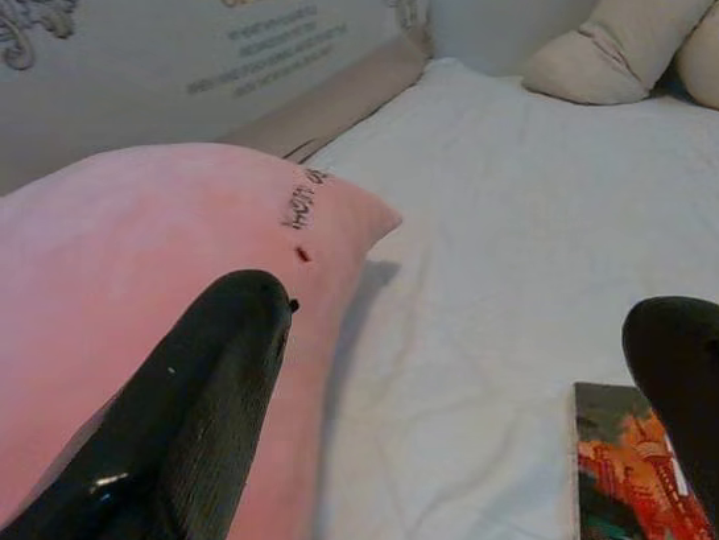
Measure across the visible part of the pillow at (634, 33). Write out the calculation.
True span: about 18.3 cm
Edge pixels: (600, 0), (667, 65)
Span in the image = sqrt((667 - 600)^2 + (65 - 0)^2) = 93 px
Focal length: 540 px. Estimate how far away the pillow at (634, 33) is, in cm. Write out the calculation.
Distance from the camera = focal length * true span / span in the image = 540 * 18.3 / 93 = 106.3 cm
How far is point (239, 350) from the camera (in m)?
0.08
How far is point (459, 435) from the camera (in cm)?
36.0
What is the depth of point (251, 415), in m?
0.08
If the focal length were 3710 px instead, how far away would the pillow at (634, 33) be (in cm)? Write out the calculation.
Distance from the camera = focal length * true span / span in the image = 3710 * 18.3 / 93 = 730.0 cm
